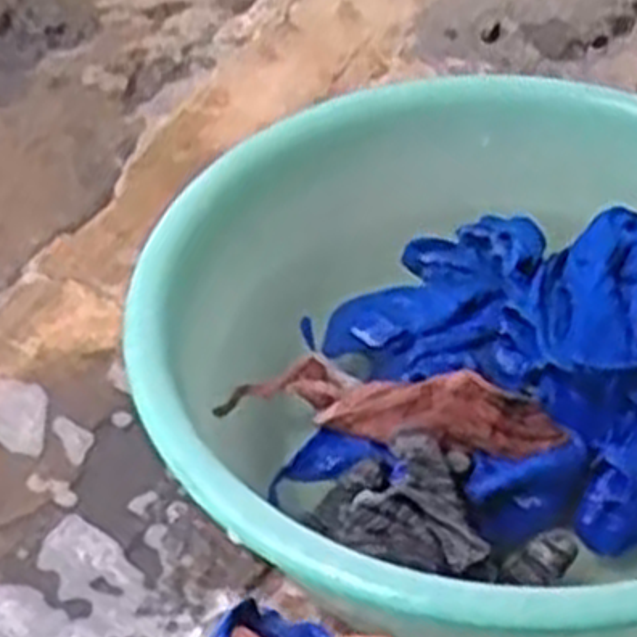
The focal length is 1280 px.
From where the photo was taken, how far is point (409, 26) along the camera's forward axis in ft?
3.22

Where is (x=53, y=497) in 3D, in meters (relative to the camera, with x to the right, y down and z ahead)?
(-0.136, 0.093, 0.677)

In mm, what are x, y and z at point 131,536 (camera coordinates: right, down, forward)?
(-95, 111, 660)

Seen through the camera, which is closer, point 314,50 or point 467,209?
point 467,209

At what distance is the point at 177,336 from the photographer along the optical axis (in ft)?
2.03

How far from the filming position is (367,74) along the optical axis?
943mm

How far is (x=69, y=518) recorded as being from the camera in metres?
0.67

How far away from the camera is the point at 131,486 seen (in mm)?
682

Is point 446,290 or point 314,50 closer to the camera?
point 446,290

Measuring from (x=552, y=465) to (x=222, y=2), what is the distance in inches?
22.13

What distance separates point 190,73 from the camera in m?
0.95

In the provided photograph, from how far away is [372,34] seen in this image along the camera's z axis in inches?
38.40

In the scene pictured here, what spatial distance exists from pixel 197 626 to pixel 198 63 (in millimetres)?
477

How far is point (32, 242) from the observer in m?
0.83

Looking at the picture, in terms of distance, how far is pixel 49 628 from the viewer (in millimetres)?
620

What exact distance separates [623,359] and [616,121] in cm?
14.6

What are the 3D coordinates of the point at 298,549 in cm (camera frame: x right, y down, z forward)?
(-0.8, 9.1, 50.3)

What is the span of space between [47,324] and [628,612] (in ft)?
1.34

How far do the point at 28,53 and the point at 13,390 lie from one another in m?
0.37

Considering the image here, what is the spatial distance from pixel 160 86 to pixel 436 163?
283mm
